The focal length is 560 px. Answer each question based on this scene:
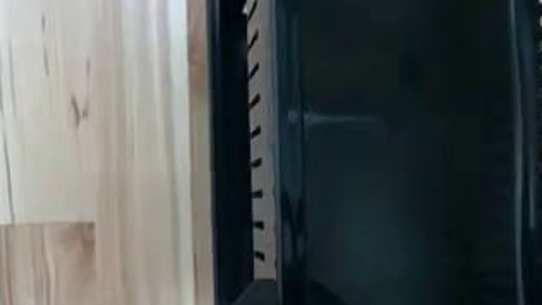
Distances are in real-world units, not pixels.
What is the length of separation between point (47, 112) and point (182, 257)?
91 mm

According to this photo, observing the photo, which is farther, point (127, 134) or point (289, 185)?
point (127, 134)

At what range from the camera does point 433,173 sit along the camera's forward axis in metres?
0.204

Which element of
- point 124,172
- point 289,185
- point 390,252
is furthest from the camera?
point 124,172

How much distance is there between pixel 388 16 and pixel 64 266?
17.3 centimetres

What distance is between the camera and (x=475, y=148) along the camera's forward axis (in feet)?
0.687

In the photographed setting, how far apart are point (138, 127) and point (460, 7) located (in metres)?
0.144

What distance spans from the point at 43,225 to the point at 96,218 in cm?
2.4

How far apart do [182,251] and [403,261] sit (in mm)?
107

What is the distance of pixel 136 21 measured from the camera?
0.860ft

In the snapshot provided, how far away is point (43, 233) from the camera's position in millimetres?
243

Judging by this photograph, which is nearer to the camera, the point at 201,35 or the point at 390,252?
the point at 390,252

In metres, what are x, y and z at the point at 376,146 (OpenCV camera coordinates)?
(0.037, -0.002, 0.200)

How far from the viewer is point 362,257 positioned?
0.634ft

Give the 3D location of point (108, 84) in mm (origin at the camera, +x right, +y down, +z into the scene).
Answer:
(-75, -31, 256)

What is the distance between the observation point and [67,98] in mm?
252

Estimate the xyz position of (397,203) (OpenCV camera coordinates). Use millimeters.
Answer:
(44, 18, 199)

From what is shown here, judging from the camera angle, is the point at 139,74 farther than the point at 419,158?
Yes

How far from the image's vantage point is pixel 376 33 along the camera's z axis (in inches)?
8.07

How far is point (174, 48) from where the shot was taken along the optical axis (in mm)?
265

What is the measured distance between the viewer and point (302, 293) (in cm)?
9.5

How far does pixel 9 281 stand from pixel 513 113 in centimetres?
22.1

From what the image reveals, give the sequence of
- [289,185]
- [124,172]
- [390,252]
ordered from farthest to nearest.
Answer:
[124,172], [390,252], [289,185]
